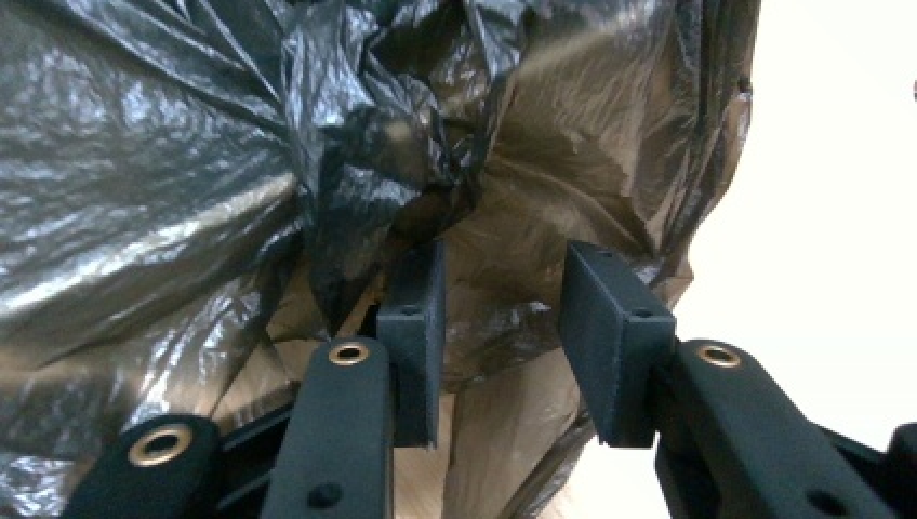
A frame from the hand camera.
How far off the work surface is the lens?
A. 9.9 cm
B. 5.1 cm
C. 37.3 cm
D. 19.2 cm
D

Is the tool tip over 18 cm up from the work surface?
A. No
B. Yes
A

